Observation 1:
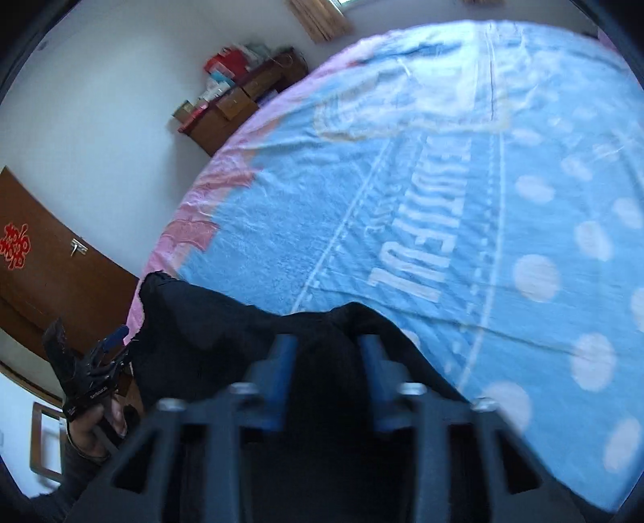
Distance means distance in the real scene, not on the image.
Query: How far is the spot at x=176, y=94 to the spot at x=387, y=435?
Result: Roughly 2508 mm
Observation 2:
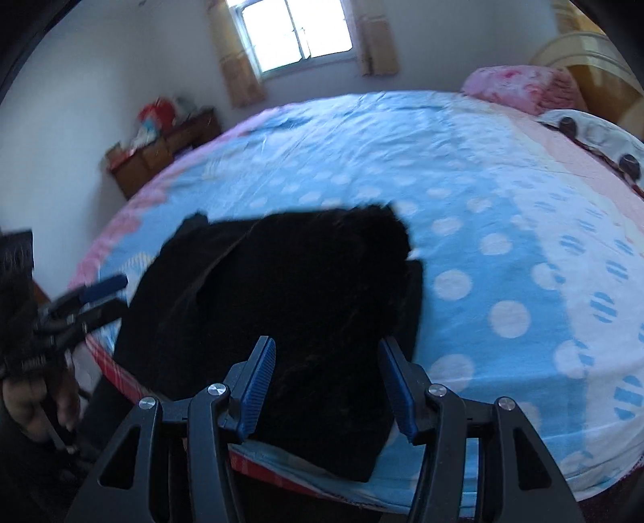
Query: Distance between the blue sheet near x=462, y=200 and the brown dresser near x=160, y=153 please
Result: Roughly 2209 mm
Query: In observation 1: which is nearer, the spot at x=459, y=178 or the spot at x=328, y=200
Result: The spot at x=459, y=178
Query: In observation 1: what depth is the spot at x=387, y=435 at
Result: Roughly 63 mm
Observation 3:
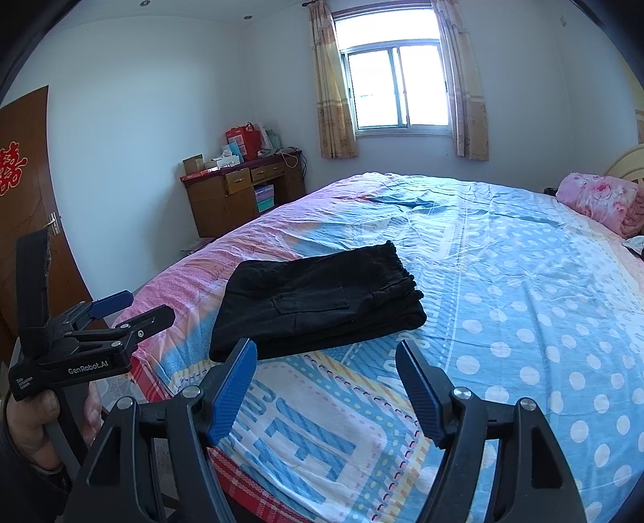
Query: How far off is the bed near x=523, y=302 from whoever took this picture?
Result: Roughly 314 mm
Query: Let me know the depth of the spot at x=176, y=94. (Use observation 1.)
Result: Roughly 1437 mm
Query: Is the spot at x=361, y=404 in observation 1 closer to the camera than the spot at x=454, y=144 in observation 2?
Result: Yes
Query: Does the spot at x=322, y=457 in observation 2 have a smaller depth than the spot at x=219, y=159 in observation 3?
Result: Yes
